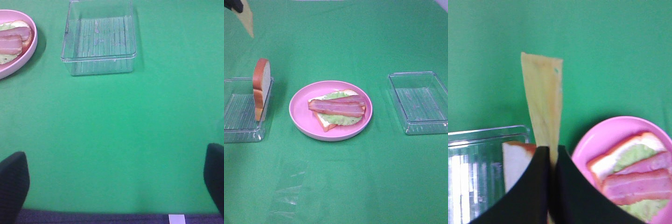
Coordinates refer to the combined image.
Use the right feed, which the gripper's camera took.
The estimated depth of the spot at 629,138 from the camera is 39.5 centimetres.
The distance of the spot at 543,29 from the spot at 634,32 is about 17.8 centimetres.
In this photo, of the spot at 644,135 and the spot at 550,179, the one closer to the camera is the spot at 550,179.
